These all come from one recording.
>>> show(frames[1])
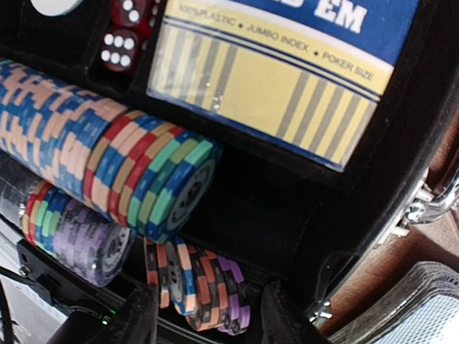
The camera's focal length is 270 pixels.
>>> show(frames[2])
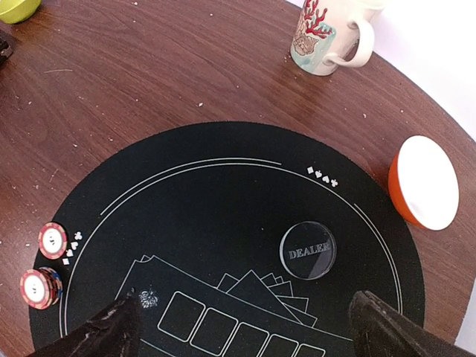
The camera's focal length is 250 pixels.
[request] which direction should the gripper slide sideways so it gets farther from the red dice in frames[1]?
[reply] Right.
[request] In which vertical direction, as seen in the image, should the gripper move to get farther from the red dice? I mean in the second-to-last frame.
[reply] Down.
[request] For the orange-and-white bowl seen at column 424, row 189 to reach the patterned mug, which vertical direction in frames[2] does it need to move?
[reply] Up.
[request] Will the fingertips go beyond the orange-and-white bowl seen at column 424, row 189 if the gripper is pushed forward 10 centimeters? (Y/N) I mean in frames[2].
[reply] N.
